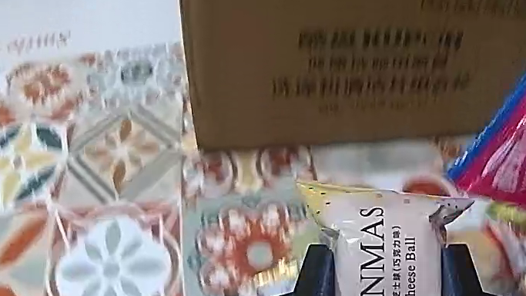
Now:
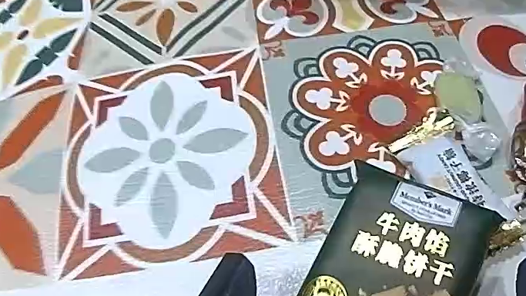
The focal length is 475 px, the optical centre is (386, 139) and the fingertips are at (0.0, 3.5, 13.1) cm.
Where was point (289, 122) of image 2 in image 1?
[192, 259]
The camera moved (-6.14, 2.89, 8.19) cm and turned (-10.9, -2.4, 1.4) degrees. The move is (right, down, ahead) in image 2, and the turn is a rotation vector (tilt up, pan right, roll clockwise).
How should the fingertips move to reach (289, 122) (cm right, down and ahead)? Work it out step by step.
Match in image 1: (192, 259)
Lens distortion: too large to triangulate
Estimated depth ≈ 18.2 cm
Right of the camera = (x - centre x) * depth / focal length = (289 - 386) * 18.2 / 475 = -3.7 cm
Down from the camera = (y - centre y) * depth / focal length = (122 - 139) * 18.2 / 475 = -0.7 cm
Offset = (right, down, depth) - fingertips = (-3.7, -0.7, 18.2) - (0.0, 3.5, 13.1) = (-3.7, -4.2, 5.1) cm
If I closed now, would that point be between the fingertips? no
